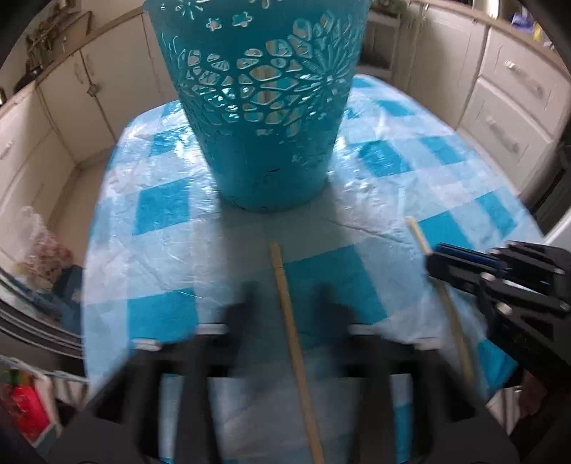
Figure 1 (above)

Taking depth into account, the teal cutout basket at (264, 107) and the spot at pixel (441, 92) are 90.5cm apart.
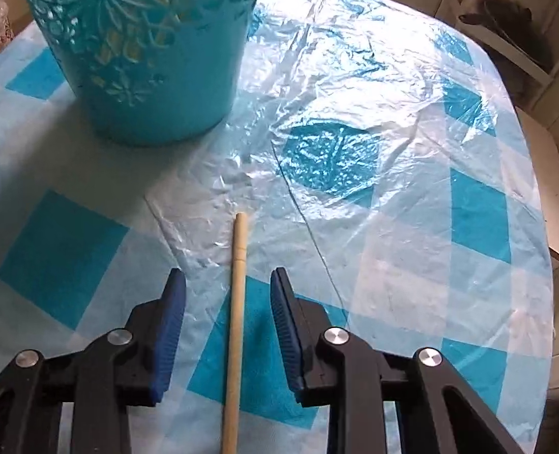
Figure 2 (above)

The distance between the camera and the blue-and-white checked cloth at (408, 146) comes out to 19.2cm.
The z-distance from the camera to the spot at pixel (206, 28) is 10.3cm.
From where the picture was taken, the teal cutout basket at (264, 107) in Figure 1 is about 9.1cm away.
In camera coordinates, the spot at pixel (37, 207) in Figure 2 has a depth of 13.0cm.
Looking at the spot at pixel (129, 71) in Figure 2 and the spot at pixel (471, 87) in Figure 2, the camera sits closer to the spot at pixel (129, 71) in Figure 2.
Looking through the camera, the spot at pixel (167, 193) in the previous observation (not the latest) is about 17.8cm away.
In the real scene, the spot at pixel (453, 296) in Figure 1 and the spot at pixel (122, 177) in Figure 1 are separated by 33.1cm, point to point.
